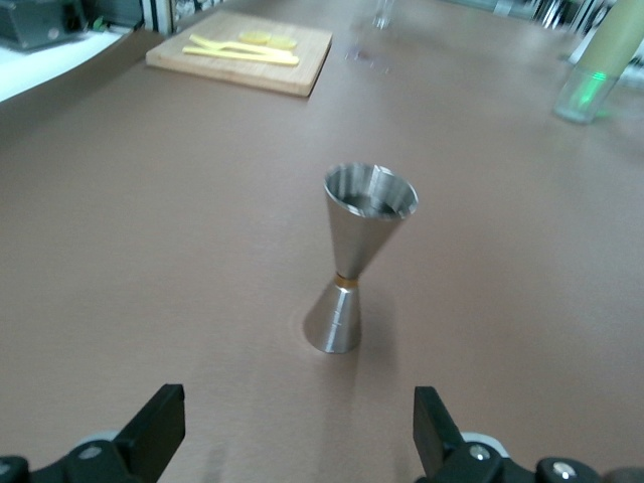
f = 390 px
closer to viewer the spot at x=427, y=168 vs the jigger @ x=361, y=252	jigger @ x=361, y=252
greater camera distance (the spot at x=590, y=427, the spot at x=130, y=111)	spot at x=130, y=111
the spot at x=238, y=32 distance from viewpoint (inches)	27.5
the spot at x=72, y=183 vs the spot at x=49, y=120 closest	spot at x=72, y=183
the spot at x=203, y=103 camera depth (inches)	19.7
